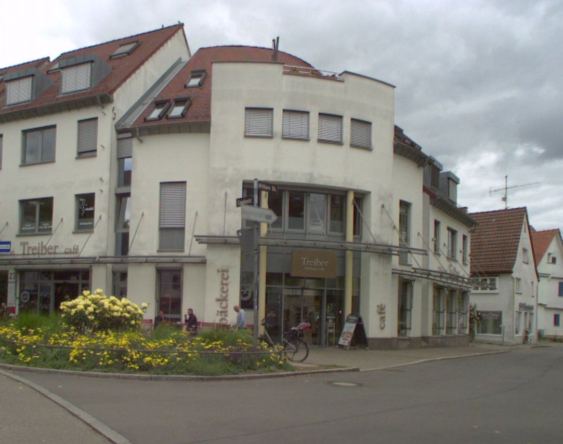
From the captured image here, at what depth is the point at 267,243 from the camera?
19258mm

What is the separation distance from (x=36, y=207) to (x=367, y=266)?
636 inches

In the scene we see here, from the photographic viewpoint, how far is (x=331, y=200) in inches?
939

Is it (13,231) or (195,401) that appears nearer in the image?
(195,401)

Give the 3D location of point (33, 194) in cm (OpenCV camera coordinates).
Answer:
(-1120, -133, 2145)

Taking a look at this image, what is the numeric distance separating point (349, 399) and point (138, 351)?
4.29 meters

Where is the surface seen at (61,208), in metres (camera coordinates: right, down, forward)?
(-9.62, -0.67, 20.95)

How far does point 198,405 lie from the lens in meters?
6.67

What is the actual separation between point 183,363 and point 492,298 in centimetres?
3244

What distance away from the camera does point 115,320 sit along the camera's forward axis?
11885 mm

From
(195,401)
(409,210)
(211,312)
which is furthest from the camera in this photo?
(409,210)

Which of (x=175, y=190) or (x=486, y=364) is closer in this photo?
(x=486, y=364)

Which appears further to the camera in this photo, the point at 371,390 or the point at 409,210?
the point at 409,210

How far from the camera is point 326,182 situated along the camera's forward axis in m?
20.6

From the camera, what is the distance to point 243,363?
415 inches

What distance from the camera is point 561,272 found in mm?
51221

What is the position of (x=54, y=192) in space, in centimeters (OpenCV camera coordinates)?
(-1003, -136, 2116)

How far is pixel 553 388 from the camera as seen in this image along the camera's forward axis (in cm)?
1134

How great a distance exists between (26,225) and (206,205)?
8795 mm

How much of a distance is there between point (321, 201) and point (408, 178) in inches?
147

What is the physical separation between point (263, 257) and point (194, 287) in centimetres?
289

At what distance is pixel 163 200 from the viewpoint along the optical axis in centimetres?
1985

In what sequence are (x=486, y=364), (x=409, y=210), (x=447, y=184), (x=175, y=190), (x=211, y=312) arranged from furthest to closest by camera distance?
(x=447, y=184), (x=409, y=210), (x=175, y=190), (x=211, y=312), (x=486, y=364)
